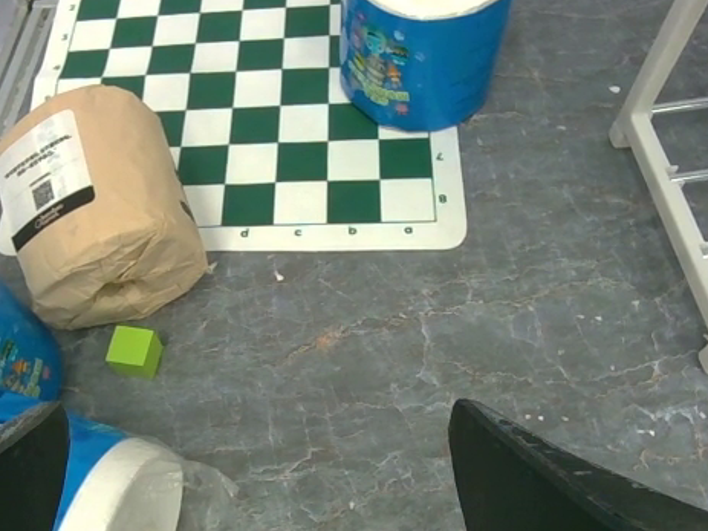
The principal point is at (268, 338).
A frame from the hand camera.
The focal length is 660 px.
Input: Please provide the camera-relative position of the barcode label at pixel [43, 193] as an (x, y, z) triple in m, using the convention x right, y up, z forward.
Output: (-0.128, 0.083, 0.377)
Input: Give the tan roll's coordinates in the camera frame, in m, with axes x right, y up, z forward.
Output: (-0.097, 0.078, 0.365)
